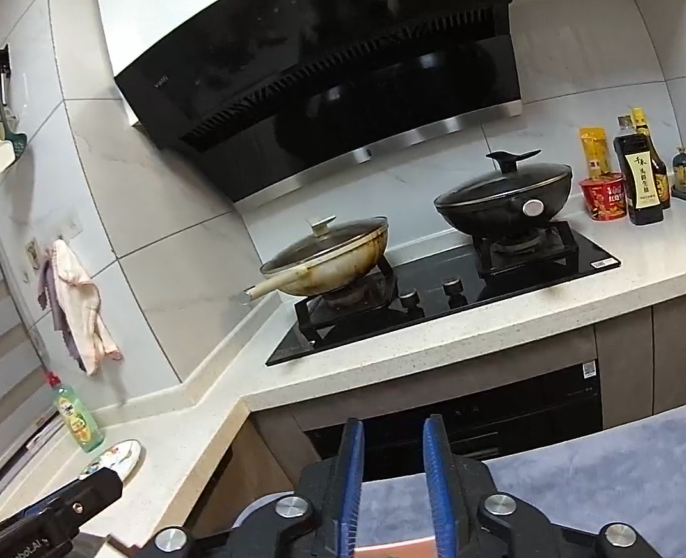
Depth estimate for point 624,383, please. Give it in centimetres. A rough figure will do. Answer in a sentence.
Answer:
The distance from the camera to point 624,383 is 59 centimetres.
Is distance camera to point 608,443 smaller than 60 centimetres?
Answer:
Yes
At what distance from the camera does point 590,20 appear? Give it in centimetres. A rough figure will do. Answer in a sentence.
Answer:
The depth of point 590,20 is 84 centimetres.
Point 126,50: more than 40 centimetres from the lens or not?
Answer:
Yes
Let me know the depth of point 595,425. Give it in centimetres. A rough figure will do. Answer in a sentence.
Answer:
Along the camera's viewing axis, point 595,425 is 63 centimetres out.
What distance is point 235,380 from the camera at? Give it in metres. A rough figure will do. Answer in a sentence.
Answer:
Point 235,380 appears at a camera distance of 0.85 metres.
